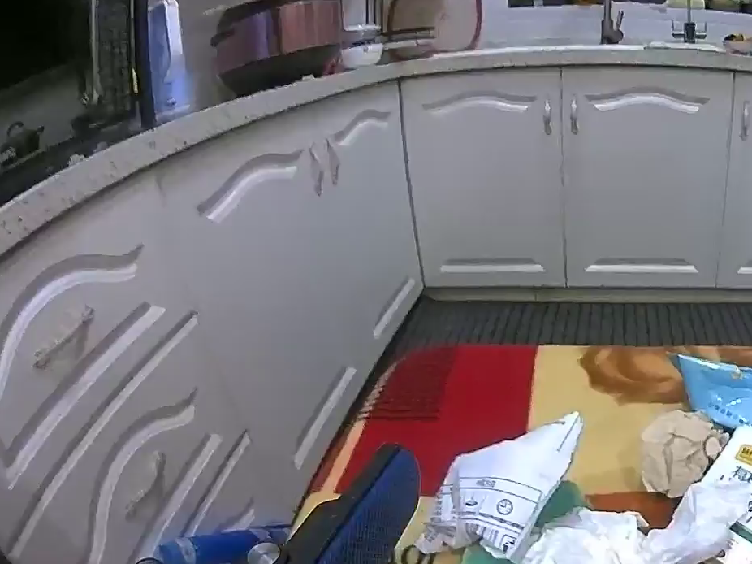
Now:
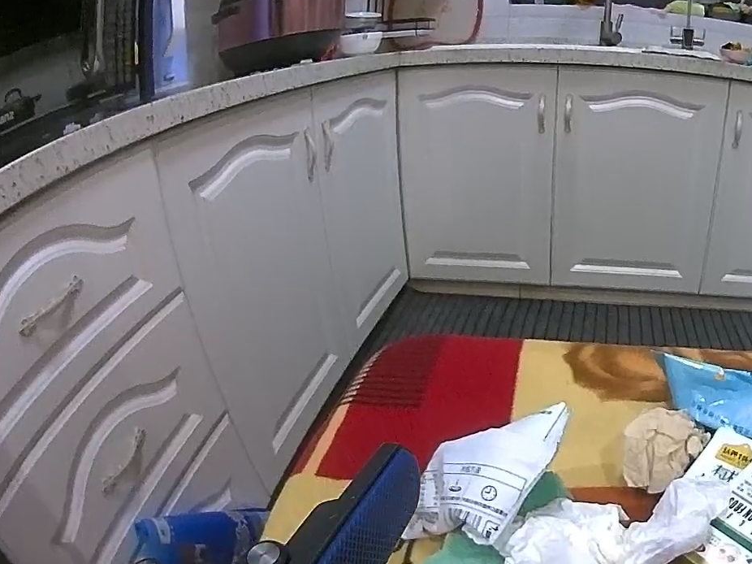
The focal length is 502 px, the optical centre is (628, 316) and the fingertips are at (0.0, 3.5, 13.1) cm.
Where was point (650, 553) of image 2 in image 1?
[668, 561]
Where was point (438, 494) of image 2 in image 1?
[456, 508]
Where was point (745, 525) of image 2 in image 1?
out of view
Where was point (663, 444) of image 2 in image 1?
[681, 446]
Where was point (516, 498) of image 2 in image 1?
[532, 511]
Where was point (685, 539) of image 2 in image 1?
[705, 546]
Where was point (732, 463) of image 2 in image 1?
[751, 464]
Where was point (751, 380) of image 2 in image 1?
out of view
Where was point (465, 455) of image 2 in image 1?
[480, 469]
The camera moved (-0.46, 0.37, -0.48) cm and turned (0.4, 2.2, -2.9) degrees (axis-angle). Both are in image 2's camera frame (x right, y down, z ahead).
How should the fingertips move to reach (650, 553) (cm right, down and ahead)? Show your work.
In image 1: (668, 561)
Lens distortion: too large to triangulate
Depth ≈ 18.3 cm
Right of the camera ≈ 0.9 cm
Down from the camera ≈ 9.4 cm
From the fingertips = (right, down, depth) - fingertips = (0.9, 9.4, 18.3) - (0.0, 3.5, 13.1) = (0.9, 5.9, 5.2) cm
Is that point where the fingertips would close? no
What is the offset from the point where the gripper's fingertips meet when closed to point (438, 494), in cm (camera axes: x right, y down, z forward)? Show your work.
In image 1: (456, 508)
Lens distortion: large, but it mostly cancels out here
Without the rotation = (456, 508) rotated by (-0.4, -2.2, 2.9) degrees = (424, 505)
Parallax in x = 424 - 438 = -14 px
Pixels from centre = 424 - 628 = -204 px
Depth = (focal length * move right - pixels from centre * move ahead) / parallax = (502 * (-0.46) - (-204) * (-0.48)) / (-14) = (-230.92 - 97.92) / (-14) = -328.84 / (-14) = 23.5 cm
Right of the camera ≈ -9.8 cm
Down from the camera ≈ 9.2 cm
From the fingertips = (right, down, depth) - fingertips = (-9.8, 9.2, 23.5) - (0.0, 3.5, 13.1) = (-9.8, 5.7, 10.4) cm
Is that point where the fingertips would close? no
